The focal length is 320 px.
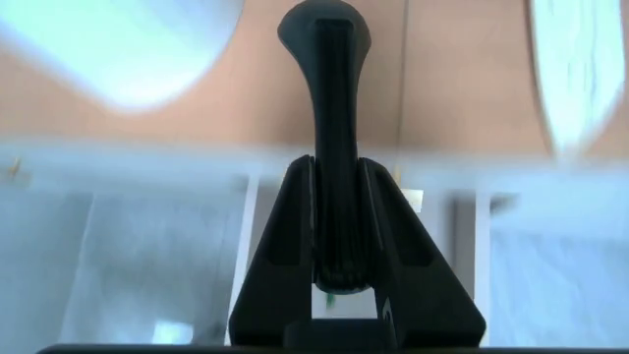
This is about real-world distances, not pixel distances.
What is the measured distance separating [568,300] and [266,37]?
1032 mm

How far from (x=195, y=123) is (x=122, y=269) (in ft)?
3.797

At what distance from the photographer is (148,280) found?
113.3 cm

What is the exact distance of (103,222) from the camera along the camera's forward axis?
4.080ft

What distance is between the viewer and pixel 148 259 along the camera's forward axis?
1157 millimetres

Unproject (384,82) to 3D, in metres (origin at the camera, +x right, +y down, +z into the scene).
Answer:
(0.054, -0.070, 0.237)

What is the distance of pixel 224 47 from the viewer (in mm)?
258

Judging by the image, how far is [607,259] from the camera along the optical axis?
0.853 meters

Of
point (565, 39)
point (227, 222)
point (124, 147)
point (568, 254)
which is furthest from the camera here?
point (227, 222)

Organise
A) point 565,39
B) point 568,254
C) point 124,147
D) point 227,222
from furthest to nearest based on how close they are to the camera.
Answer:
1. point 227,222
2. point 568,254
3. point 124,147
4. point 565,39

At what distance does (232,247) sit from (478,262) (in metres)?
0.826

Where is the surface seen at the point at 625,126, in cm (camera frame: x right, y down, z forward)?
(19.2, -3.1, 19.5)

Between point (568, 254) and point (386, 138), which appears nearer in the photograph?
point (386, 138)

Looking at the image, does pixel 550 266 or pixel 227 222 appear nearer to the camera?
pixel 550 266

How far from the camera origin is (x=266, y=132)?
24.3 centimetres

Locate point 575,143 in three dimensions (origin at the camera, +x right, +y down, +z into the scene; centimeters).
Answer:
(16.2, -2.1, 19.6)

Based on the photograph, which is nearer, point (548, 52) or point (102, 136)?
point (548, 52)

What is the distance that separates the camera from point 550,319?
849 millimetres

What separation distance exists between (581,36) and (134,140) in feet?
1.100

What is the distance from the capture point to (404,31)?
24.7cm

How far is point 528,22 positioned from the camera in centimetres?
22.8

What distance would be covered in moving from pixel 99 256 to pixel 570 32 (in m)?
1.449

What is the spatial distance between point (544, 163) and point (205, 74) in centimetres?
25.2
